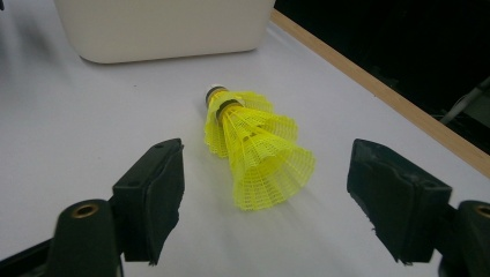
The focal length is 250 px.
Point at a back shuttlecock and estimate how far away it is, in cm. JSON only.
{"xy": [251, 135], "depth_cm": 18.9}
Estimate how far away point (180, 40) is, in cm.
29.1
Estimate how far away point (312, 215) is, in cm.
20.4
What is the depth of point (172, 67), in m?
0.300
